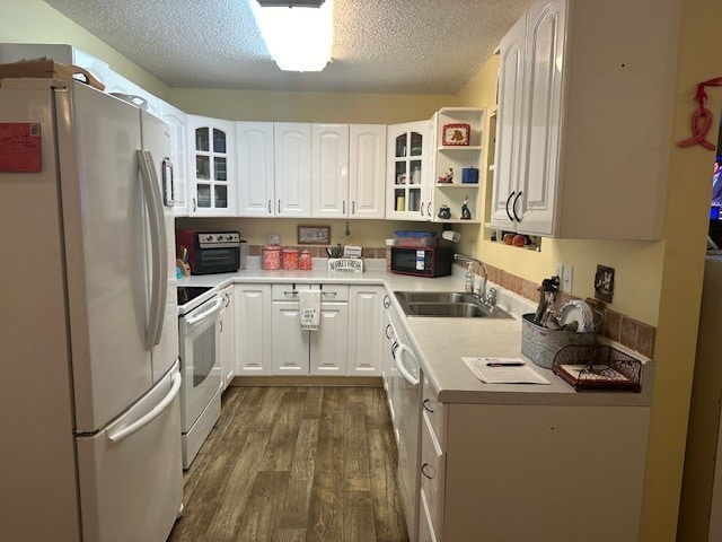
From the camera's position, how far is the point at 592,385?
4.40 ft

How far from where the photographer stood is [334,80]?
11.6ft

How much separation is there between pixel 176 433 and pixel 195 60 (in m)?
2.51

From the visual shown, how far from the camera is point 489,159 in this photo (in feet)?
9.84

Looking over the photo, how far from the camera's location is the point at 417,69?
323 centimetres

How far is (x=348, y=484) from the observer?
93.7 inches

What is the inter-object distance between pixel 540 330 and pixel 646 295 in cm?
34

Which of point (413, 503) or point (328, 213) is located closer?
point (413, 503)

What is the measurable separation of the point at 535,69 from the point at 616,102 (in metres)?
0.32

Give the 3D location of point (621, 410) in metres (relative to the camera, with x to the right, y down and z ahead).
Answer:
(0.80, 0.43, 1.35)

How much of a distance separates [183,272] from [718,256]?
323 cm

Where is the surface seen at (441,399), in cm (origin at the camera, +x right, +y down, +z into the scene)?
(24, 38, 133)

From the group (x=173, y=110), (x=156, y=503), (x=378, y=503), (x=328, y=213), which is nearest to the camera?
(x=156, y=503)

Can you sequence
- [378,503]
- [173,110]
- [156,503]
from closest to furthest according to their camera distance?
[156,503] → [378,503] → [173,110]

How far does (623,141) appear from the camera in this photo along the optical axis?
1.32 meters

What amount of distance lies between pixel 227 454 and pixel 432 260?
204 centimetres

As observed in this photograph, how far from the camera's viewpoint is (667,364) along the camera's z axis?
1.34m

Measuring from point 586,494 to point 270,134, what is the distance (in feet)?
10.7

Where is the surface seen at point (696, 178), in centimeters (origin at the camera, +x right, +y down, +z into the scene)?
(99, -27, 130)

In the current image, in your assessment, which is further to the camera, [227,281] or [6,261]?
[227,281]

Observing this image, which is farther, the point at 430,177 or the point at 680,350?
the point at 430,177

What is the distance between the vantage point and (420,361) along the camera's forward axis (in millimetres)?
1683

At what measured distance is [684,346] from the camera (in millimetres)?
1329
